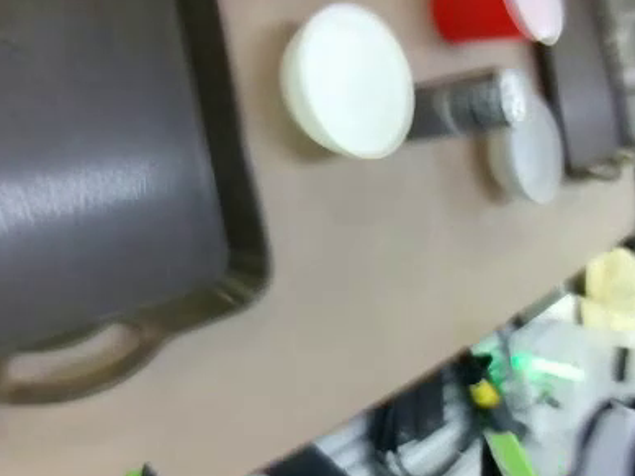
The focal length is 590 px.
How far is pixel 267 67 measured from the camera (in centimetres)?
42.8

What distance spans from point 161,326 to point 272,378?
12.2cm

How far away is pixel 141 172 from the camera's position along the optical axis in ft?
1.186

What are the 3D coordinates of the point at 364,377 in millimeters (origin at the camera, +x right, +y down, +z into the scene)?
(40, 118, 496)

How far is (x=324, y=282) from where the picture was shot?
468 millimetres

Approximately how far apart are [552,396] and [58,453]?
0.823 meters

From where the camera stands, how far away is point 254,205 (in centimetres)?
38.9

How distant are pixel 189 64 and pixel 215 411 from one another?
0.244 metres

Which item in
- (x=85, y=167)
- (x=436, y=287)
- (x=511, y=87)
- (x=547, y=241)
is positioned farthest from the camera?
(x=547, y=241)

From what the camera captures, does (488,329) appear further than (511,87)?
Yes

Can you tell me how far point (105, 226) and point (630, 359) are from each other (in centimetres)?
81.7

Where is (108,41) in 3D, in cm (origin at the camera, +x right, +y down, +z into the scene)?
(-12.9, -12.3, 34.2)

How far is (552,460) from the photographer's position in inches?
39.86

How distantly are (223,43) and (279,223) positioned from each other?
139mm

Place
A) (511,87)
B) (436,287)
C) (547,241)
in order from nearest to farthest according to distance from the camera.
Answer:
1. (511,87)
2. (436,287)
3. (547,241)

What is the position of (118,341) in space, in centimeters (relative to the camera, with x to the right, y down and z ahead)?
(-12.1, 6.3, 34.6)

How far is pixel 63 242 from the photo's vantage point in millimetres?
326

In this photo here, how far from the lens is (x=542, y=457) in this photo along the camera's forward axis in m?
0.986

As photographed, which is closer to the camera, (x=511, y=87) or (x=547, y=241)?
(x=511, y=87)

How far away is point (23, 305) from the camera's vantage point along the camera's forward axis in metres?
0.307

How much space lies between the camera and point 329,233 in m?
0.472

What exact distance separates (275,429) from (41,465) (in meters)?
0.181

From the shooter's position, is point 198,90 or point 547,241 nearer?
point 198,90
